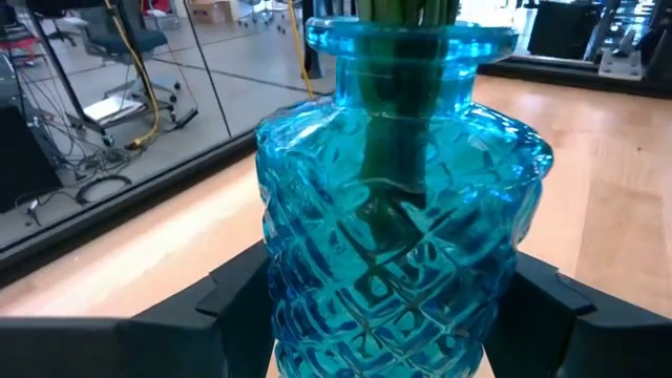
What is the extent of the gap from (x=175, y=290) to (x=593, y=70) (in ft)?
2.06

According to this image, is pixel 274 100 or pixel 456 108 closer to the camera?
pixel 456 108

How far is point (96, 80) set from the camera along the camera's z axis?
268.8 cm

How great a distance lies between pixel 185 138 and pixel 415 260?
2470 mm

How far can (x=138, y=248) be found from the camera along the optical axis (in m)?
0.25

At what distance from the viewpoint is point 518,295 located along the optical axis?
0.07 metres

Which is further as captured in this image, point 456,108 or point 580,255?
point 580,255

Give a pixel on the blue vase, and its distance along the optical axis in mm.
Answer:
[394, 210], 61 mm

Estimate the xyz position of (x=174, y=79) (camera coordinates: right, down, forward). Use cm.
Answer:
(-139.6, -96.1, 287.5)

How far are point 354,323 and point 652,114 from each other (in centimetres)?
54.9

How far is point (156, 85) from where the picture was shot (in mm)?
2613

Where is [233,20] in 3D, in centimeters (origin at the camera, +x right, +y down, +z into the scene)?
(-113.9, -185.9, 365.5)

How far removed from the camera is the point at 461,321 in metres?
0.07

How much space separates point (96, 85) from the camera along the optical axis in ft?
8.55

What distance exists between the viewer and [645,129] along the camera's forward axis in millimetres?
395

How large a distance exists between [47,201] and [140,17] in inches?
56.49

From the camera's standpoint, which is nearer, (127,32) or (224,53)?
(127,32)

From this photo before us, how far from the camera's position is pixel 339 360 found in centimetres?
7.4
